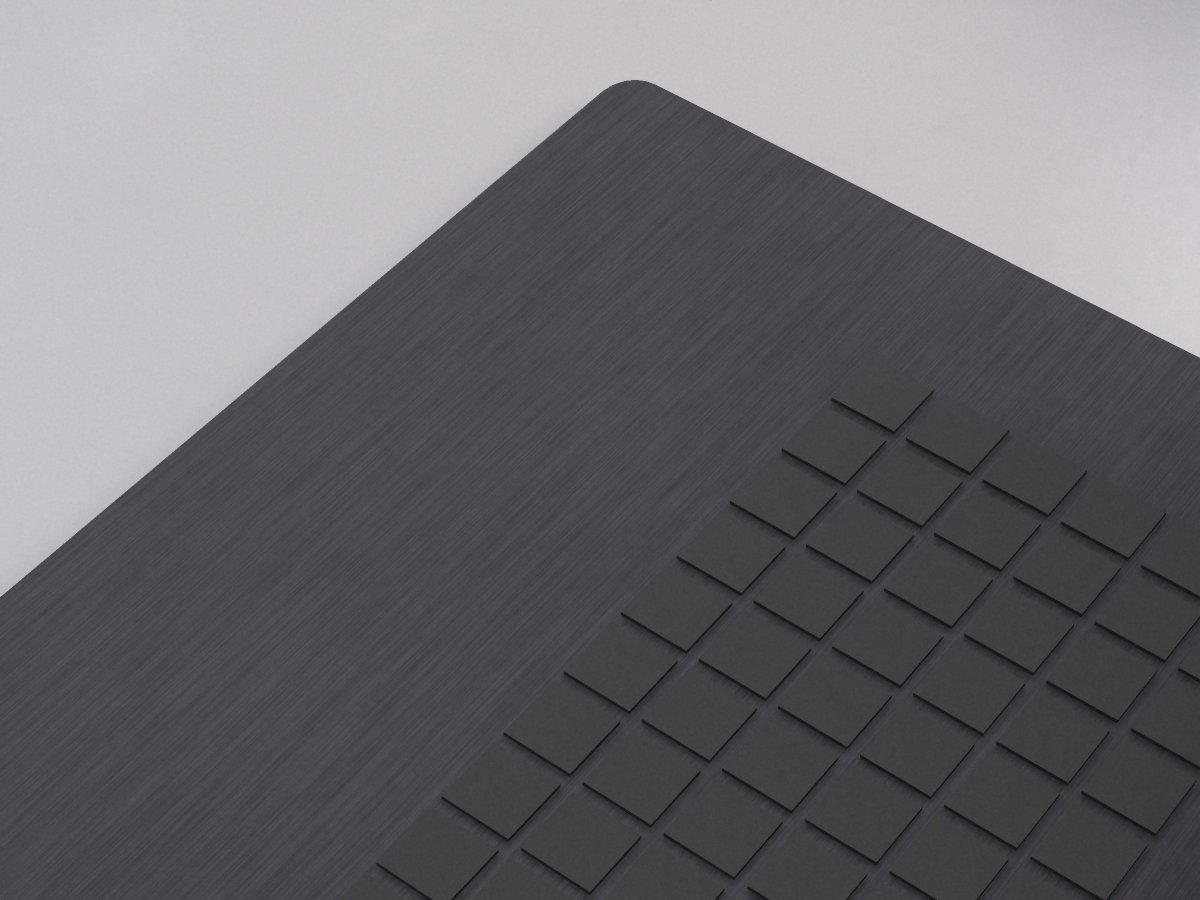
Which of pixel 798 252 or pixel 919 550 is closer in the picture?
pixel 919 550

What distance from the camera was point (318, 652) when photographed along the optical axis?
0.55 metres

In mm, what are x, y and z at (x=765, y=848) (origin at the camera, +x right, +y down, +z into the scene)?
(31, 74, 521)

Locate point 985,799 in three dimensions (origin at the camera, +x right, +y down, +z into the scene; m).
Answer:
(0.073, 0.066, 0.529)

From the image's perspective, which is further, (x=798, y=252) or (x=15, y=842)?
(x=798, y=252)

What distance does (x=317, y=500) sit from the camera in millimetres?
577

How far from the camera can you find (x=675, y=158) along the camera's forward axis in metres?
0.65

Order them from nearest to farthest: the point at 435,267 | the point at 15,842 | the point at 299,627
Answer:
the point at 15,842, the point at 299,627, the point at 435,267

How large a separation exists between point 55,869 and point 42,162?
0.692 feet

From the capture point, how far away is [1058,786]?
0.53m

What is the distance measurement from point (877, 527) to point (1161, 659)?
6.4 cm

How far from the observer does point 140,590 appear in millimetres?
559

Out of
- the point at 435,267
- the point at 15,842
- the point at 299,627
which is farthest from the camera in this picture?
the point at 435,267

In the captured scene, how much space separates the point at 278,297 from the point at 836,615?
0.516 feet

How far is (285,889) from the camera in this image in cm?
51.2

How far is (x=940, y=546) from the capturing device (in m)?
0.57

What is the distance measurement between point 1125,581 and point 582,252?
0.477ft

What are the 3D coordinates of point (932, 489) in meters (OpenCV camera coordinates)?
(0.069, 0.008, 0.583)

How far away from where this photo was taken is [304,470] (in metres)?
0.58

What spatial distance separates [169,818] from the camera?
52.2 cm

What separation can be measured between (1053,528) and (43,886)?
0.22 meters

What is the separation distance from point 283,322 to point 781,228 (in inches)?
4.53
